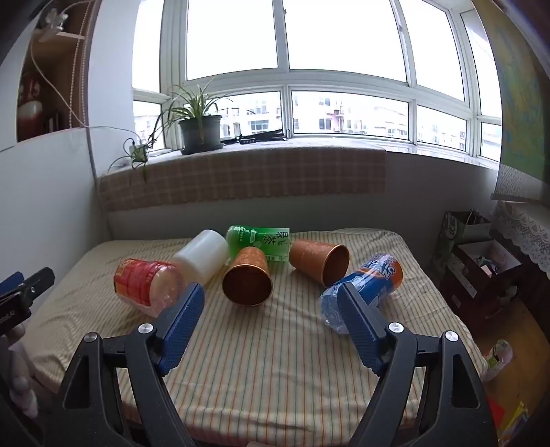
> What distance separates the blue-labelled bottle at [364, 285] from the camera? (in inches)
9.0 inches
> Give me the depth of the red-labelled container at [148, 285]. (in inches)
9.2 inches
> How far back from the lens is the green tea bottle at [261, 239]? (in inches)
14.8 inches
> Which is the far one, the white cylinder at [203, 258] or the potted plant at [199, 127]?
The potted plant
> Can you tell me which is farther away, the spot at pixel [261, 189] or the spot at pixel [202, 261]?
The spot at pixel [261, 189]
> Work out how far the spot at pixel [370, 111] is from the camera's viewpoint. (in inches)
43.5 inches
